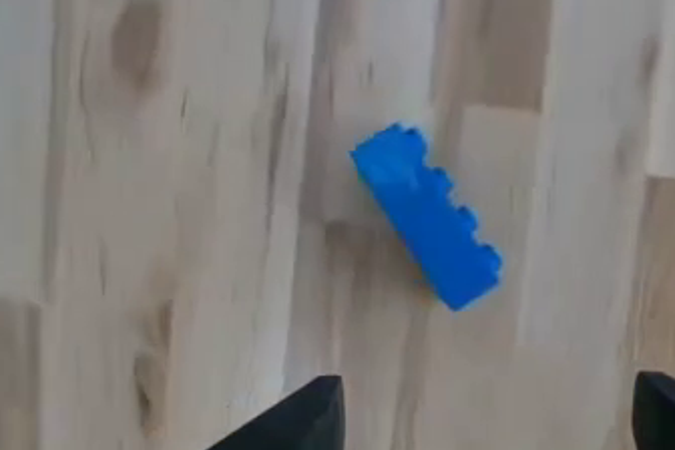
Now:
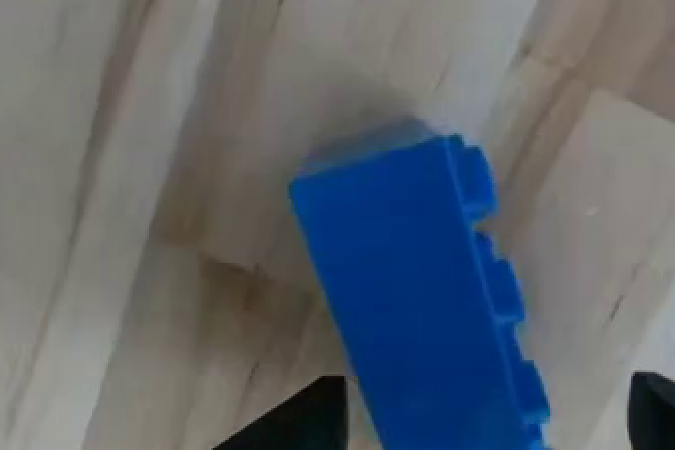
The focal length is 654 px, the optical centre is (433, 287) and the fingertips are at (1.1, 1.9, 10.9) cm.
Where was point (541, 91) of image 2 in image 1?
[444, 114]
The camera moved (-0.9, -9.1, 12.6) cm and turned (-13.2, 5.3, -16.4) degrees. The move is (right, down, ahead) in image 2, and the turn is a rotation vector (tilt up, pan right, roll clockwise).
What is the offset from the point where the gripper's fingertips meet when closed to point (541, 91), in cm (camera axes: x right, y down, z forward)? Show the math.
Same point in image 1: (444, 114)
Lens distortion: small
Without the rotation = (444, 114) rotated by (13.2, -5.3, 16.4) degrees = (458, -56)
Parallax in y = -56 - 91 = -147 px
Pixels from centre = -56 - 287 = -343 px
Depth = (focal length * move down - pixels from centre * move ahead) / parallax = (654 * (-9.1) - (-343) * 12.6) / (-147) = (-5951.4 - (-4321.8)) / (-147) = -1629.6 / (-147) = 11.1 cm
Right of the camera = (x - centre x) * depth / focal length = (541 - 433) * 11.1 / 654 = 1.8 cm
Down from the camera = (y - centre y) * depth / focal length = (91 - 287) * 11.1 / 654 = -3.3 cm
Offset = (right, down, depth) - fingertips = (1.8, -3.3, 11.1) - (1.1, 1.9, 10.9) = (0.7, -5.2, 0.2) cm
If I closed now, would that point be between the fingertips? no
